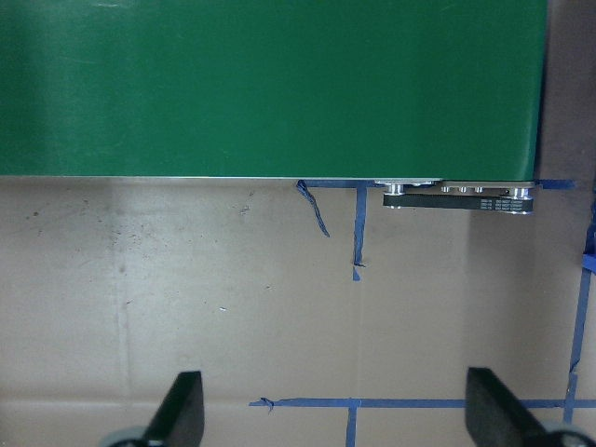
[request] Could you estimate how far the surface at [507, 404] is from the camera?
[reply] 119 millimeters
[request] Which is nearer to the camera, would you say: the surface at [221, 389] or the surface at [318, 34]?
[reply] the surface at [318, 34]
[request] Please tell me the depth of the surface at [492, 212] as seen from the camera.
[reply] 438 millimeters
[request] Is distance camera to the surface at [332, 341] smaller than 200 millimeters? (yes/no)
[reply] no
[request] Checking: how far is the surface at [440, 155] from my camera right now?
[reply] 355 millimeters
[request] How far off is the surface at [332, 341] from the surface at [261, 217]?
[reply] 153 millimeters
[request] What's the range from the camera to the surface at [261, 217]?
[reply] 439 millimeters
